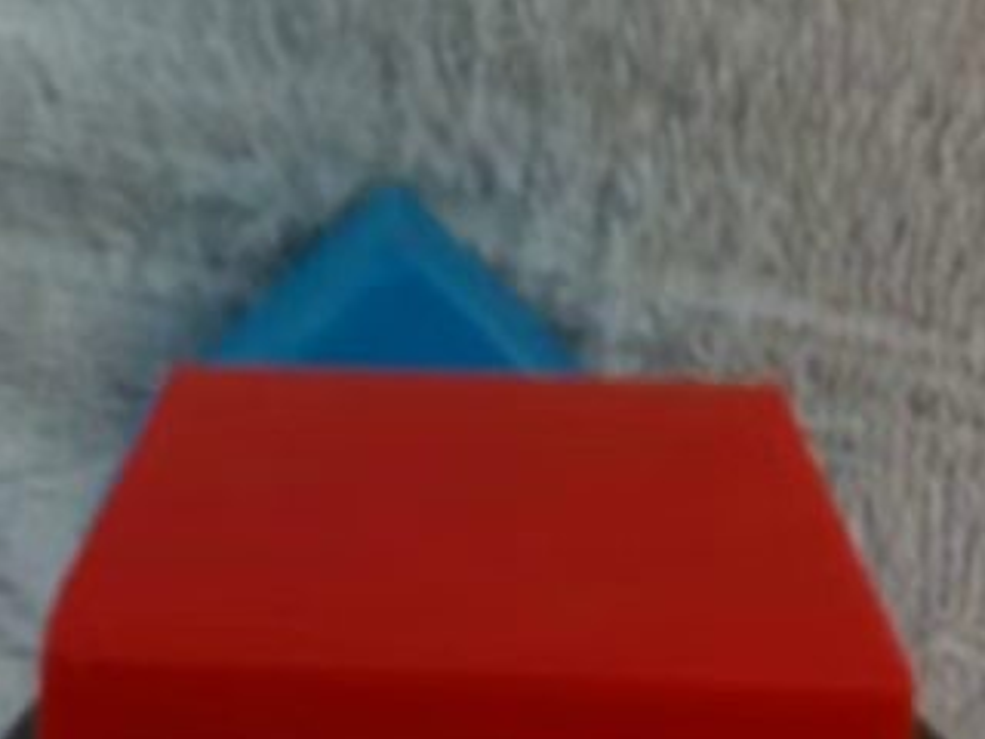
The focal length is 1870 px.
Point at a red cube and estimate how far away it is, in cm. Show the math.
Pixel: (475, 685)
Edges: (44, 672), (909, 672)
Span in the image = 909 - 44 = 865 px
True span ~ 3.7 cm
Distance from the camera = focal length * true span / span in the image = 1870 * 3.7 / 865 = 8.0 cm
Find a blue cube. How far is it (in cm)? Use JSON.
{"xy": [392, 306], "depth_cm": 17.1}
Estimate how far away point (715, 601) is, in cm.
8.6
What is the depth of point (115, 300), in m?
0.197
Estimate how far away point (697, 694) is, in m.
0.080
